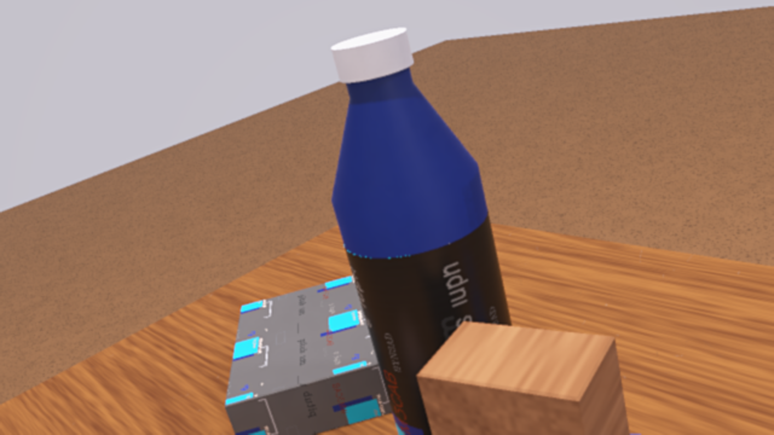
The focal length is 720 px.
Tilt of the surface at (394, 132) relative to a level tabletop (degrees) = 65°
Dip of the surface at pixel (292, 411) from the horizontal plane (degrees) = 90°
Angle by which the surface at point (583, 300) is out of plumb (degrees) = 90°
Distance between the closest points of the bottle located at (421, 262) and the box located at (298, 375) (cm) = 1.8 cm
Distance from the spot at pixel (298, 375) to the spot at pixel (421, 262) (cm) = 13.8 cm
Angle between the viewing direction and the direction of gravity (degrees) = 70°
